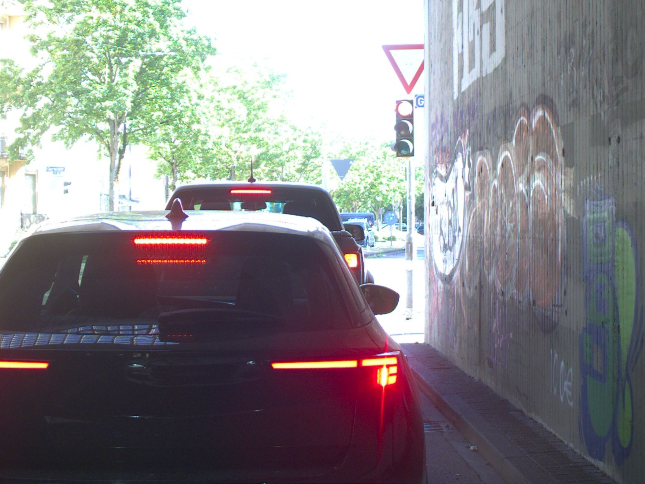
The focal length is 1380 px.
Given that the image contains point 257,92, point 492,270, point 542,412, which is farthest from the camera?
point 257,92

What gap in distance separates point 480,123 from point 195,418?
28.7 feet

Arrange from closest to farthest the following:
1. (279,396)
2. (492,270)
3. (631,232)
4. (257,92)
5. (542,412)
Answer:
(279,396) < (631,232) < (542,412) < (492,270) < (257,92)

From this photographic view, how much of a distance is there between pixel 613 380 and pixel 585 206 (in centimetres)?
119

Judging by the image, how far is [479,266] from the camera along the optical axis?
41.6 feet

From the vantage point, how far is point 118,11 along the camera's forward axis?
5508 centimetres

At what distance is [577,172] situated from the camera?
27.9ft

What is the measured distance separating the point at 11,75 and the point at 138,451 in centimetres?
5325

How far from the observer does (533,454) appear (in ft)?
27.8

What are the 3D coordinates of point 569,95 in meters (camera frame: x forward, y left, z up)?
(8.84, -1.58, 0.93)

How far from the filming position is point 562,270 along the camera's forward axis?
9054 mm

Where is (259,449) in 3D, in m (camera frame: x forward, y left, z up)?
(4.27, 0.19, -0.64)

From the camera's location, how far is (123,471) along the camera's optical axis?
4393mm

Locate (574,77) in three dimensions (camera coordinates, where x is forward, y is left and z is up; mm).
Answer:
(8720, -1584, 1027)

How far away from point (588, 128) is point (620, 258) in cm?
101

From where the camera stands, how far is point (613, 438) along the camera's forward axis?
7.67 m

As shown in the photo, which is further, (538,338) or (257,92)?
(257,92)

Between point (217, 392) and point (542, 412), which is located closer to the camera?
point (217, 392)

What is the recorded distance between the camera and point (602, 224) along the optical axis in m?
7.88

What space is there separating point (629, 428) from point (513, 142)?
397cm

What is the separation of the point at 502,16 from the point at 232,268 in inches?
280

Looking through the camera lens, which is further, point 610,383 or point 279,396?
point 610,383

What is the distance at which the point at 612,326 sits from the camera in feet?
25.2
